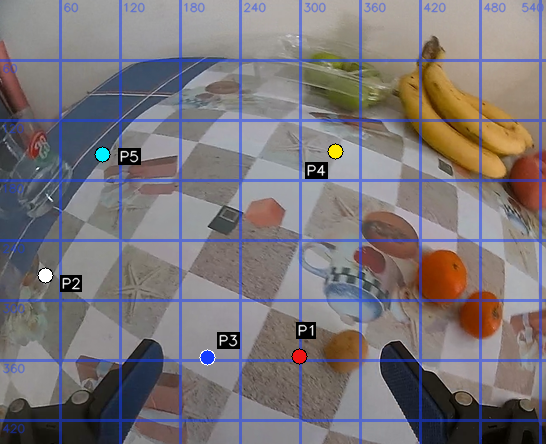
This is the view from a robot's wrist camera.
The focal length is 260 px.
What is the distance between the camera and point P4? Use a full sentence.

The estimated depth of point P4 from the camera is 25.1 cm.

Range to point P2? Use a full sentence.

Relative to the camera, point P2 sits at a depth of 18.2 cm.

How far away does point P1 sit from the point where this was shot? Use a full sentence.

The camera depth at point P1 is 15.1 cm.

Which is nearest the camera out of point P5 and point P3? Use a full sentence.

Of point P3 and point P5, the one nearer the lens is point P3.

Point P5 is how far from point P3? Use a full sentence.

Point P5 lies at a distance from point P3 of about 27.6 cm.

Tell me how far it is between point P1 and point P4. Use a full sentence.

Measured in 3D, the distance from point P1 to point P4 is 19.1 cm.

